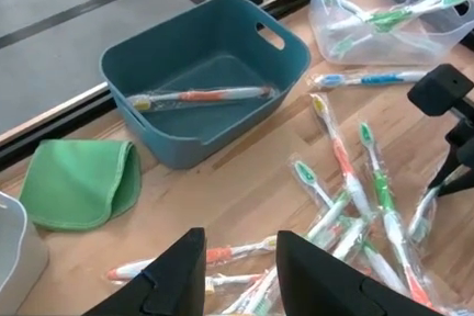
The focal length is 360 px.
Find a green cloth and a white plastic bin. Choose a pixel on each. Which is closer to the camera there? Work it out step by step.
Green cloth: at (80, 189), depth ≈ 35.6 cm
White plastic bin: at (419, 41), depth ≈ 47.8 cm
Compare the depths: 35.6 < 47.8
Closer to the camera: green cloth
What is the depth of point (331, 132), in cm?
42.5
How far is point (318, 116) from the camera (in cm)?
44.3
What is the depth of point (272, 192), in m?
0.387
